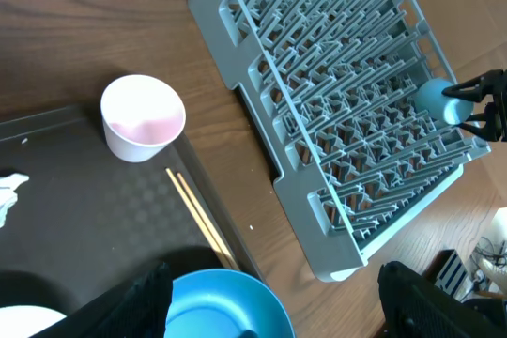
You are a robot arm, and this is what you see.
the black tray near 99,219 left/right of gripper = Left.
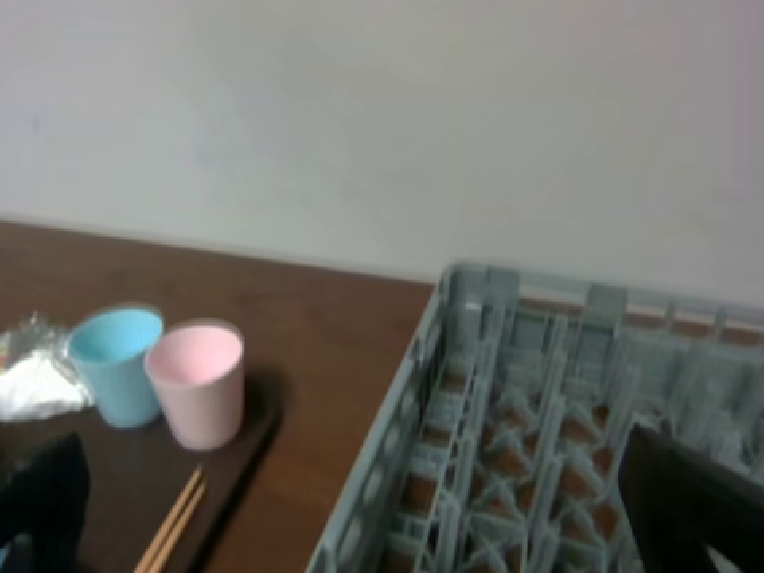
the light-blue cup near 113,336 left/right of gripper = Left.
